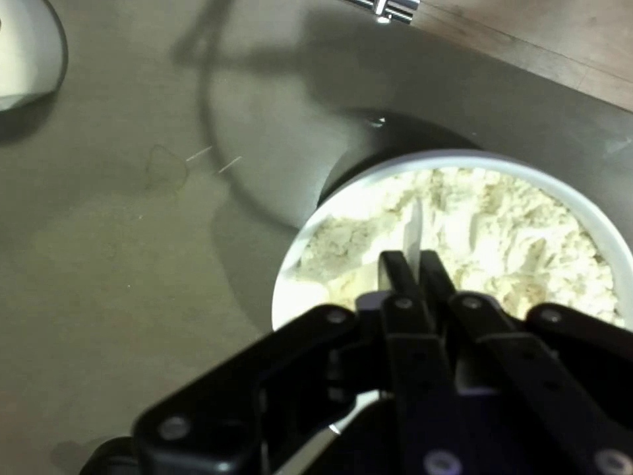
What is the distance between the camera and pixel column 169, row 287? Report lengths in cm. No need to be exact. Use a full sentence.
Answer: Pixel column 169, row 287 lies at roughly 31 cm from the camera.
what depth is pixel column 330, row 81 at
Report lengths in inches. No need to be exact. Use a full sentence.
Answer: Pixel column 330, row 81 is at a depth of 10 in.
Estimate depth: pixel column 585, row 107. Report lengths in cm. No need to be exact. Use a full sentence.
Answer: From where the picture was taken, pixel column 585, row 107 is about 24 cm away.
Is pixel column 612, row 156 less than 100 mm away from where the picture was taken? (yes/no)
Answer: no
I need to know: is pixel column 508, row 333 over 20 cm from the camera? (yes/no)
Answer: no
